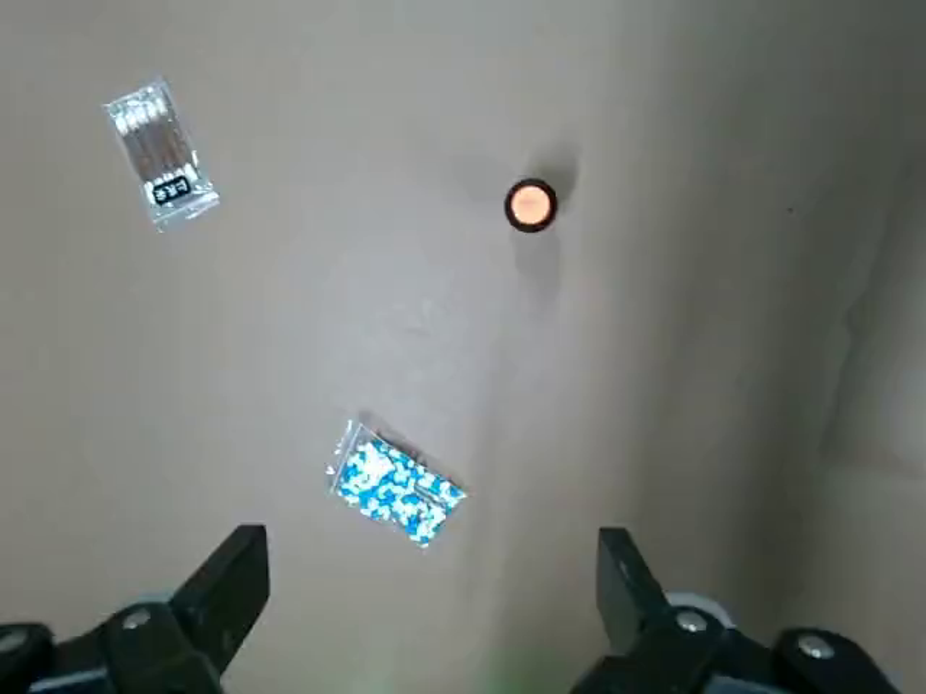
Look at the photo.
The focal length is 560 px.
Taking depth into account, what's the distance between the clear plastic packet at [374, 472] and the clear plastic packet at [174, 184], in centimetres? 36.6 cm.
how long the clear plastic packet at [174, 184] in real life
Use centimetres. 13.2 cm.
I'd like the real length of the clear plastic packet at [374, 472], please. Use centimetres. 14.5 cm.
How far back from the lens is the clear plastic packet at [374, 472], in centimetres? 62.2 cm.
